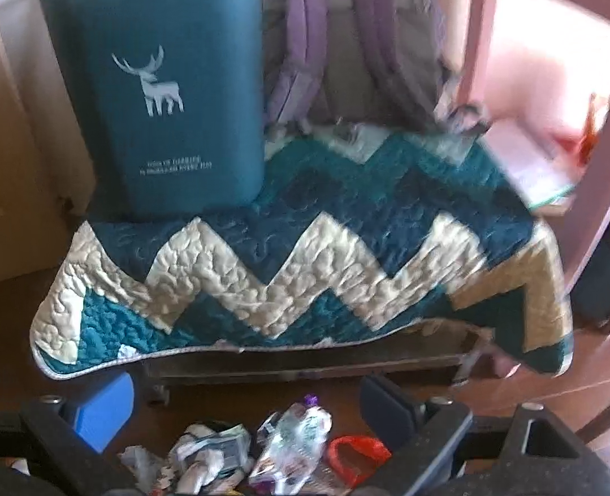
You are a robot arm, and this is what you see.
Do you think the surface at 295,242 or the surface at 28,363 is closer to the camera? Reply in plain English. the surface at 295,242
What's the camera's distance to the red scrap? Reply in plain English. 643 mm or so.
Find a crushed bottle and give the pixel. 294,429
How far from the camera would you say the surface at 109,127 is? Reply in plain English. I'd estimate 376 mm.
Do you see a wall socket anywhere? nope
